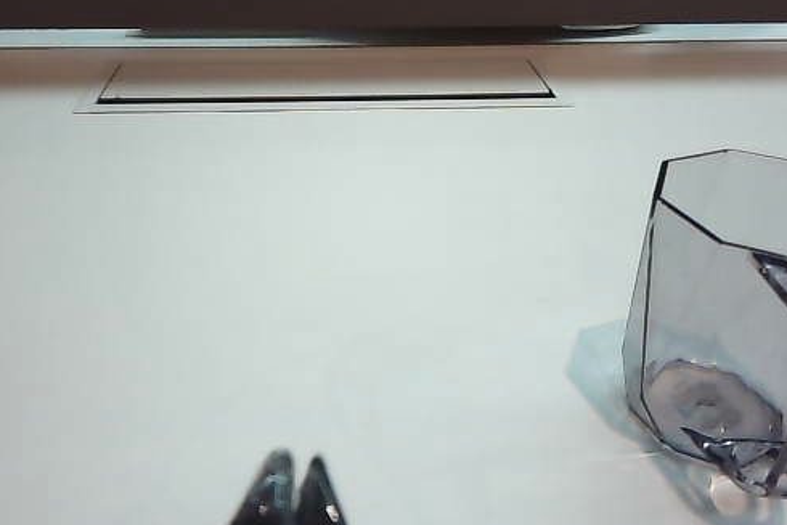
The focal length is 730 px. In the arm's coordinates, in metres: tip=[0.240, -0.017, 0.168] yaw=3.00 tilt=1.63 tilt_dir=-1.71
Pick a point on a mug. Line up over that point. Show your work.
Mug: at (750, 323)
Going straight down, the gripper lands: below the picture
Error right in the picture ≈ 0.129 m
Error up in the picture ≈ 0.127 m
Picture right, in the arm's axes = (cos(yaw), sin(yaw)) = (cos(3.00), sin(3.00)) = (-0.990, 0.141)
Picture up, in the arm's axes = (-sin(yaw), cos(yaw)) = (-0.141, -0.990)
Move = error right × picture right + error up × picture up = 0.129 × (-0.990, 0.141) + 0.127 × (-0.141, -0.990) = (-0.146, -0.108) m
New position = tip + move = (0.240, -0.017) + (-0.146, -0.108) = (0.094, -0.125) m
Distance to move = √((-0.146)² + (-0.108)²) = 0.182 m
Already lined up (within 0.02 m)? 0.182 ≥ 0.02, so no
